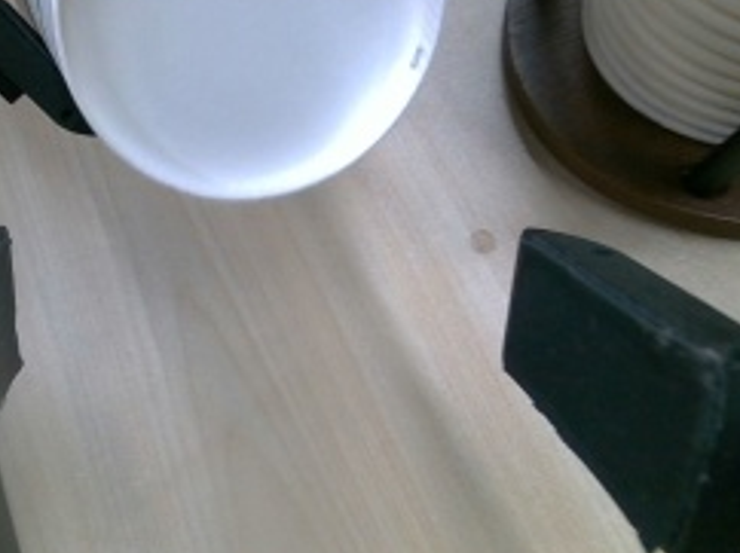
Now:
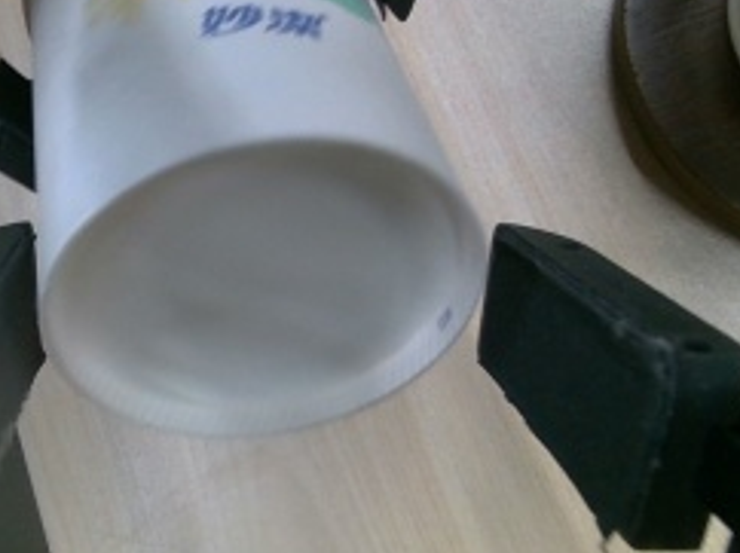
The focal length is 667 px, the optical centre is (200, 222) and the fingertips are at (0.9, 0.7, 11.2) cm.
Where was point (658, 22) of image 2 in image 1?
[534, 42]
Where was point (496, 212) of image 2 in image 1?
[425, 205]
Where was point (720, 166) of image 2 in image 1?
[592, 145]
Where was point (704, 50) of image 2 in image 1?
[571, 62]
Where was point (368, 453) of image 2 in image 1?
[329, 424]
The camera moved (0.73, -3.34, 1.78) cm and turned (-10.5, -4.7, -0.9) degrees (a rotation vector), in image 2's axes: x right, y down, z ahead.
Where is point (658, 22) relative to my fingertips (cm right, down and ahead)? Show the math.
Match in image 1: (534, 42)
Lens distortion: small
Corrected for the turn = (534, 42) rotated by (10.5, 4.7, 0.9) degrees = (637, -104)
Shift in y = -104 − 22 = -126 px
Pixels from centre = -104 − 222 = -326 px
Depth = (focal length × move down − pixels from centre × move ahead) ÷ shift = (667 × (-3.34) − (-326) × 1.78) ÷ (-126) = (-2227.78 − (-580.28)) ÷ (-126) = -1647.5 ÷ (-126) = 13.1 cm
Right of the camera = (x − centre x) × depth ÷ focal length = (658 − 200) × 13.1 ÷ 667 = 9.0 cm
Down from the camera = (y − centre y) × depth ÷ focal length = (22 − 222) × 13.1 ÷ 667 = -3.9 cm
From the fingertips = (right, down, depth) − fingertips = (9.0, -3.9, 13.1) − (0.9, 0.7, 11.2) = (8.1, -4.6, 1.9) cm
Is that point where the fingertips would close? no
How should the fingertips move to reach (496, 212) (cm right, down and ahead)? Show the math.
Match in image 1: (425, 205)
Lens distortion: small
Corrected for the turn = (425, 205) rotated by (10.5, 4.7, 0.9) degrees = (495, 82)
Shift in y = 82 − 212 = -130 px
Pixels from centre = 82 − 222 = -140 px
Depth = (focal length × move down − pixels from centre × move ahead) ÷ shift = (667 × (-3.34) − (-140) × 1.78) ÷ (-130) = (-2227.78 − (-249.2)) ÷ (-130) = -1978.58 ÷ (-130) = 15.2 cm
Right of the camera = (x − centre x) × depth ÷ focal length = (496 − 200) × 15.2 ÷ 667 = 6.7 cm
Down from the camera = (y − centre y) × depth ÷ focal length = (212 − 222) × 15.2 ÷ 667 = -0.2 cm
From the fingertips = (right, down, depth) − fingertips = (6.7, -0.2, 15.2) − (0.9, 0.7, 11.2) = (5.8, -0.9, 4.0) cm
Is that point where the fingertips would close? no
